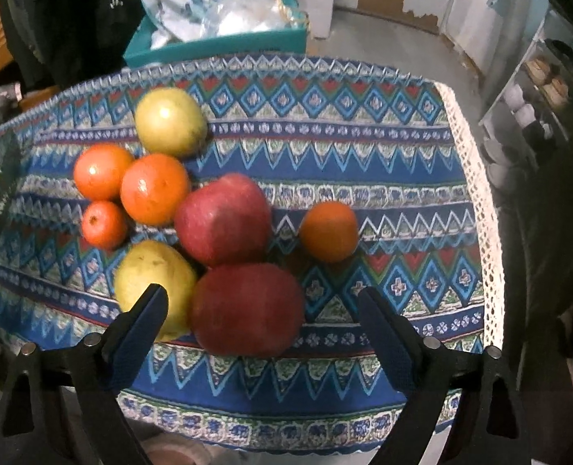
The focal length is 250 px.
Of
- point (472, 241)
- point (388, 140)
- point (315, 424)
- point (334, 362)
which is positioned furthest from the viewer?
point (388, 140)

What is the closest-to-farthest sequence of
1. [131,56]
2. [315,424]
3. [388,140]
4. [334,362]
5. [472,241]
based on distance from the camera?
1. [315,424]
2. [334,362]
3. [472,241]
4. [388,140]
5. [131,56]

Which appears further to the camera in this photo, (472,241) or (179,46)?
(179,46)

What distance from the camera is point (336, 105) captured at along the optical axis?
0.260 metres

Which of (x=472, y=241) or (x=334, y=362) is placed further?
(x=472, y=241)

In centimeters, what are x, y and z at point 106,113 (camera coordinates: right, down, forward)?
(-23.9, -15.9, 24.8)

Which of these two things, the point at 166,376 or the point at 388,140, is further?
the point at 388,140

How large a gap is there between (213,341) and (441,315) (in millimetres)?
186

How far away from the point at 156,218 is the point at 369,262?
0.599 feet

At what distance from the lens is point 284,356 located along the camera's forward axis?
17.8cm

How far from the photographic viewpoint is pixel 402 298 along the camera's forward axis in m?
0.196

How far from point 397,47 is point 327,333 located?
52.62 inches

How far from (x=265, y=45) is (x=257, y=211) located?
371 millimetres

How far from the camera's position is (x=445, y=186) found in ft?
0.730

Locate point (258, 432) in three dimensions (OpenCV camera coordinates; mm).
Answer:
(-15, 145, 139)

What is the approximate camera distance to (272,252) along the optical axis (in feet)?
0.703

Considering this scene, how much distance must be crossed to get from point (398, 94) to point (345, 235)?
20.9 cm

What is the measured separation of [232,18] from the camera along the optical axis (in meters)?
0.341

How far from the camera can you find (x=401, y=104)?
25.4 cm

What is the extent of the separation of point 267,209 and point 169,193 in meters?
0.081

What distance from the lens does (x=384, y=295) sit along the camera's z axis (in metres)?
0.198

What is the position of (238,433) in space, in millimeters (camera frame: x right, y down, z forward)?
(-29, 146, 137)

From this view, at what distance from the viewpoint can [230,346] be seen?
136 millimetres
